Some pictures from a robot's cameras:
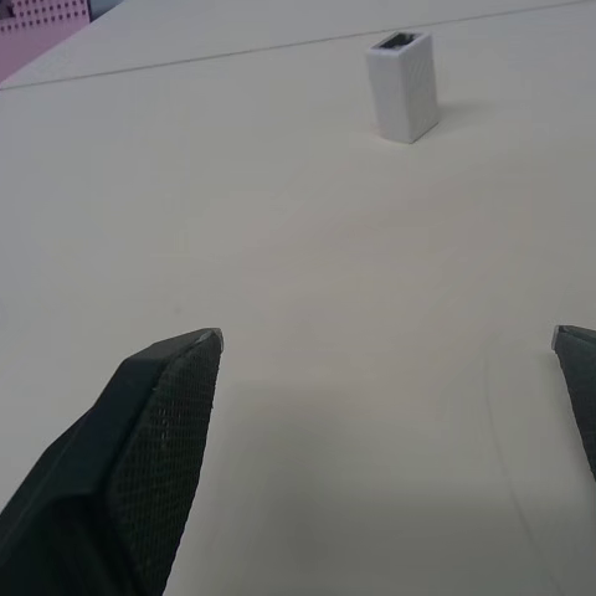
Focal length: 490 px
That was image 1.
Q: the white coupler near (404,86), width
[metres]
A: 0.026
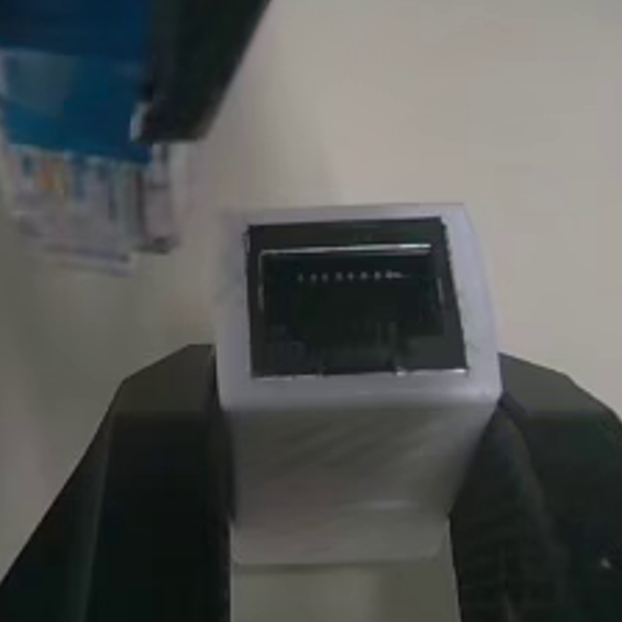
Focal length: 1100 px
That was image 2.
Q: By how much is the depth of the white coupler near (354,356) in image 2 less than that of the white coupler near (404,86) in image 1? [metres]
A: 0.111
